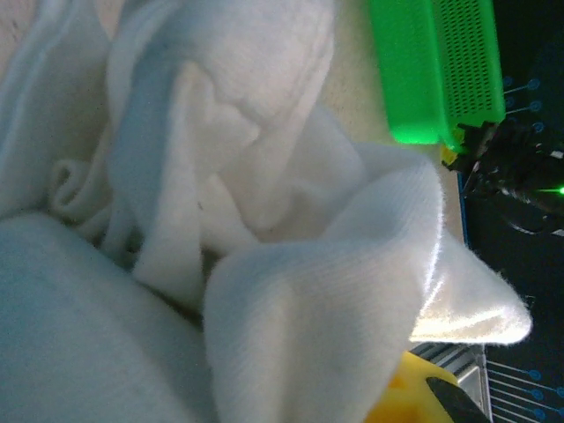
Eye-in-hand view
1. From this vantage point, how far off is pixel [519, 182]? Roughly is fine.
~0.38 meters
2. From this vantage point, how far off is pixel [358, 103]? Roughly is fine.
~0.51 meters
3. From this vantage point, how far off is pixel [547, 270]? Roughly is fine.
~0.59 meters
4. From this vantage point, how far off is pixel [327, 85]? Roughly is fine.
~0.47 meters
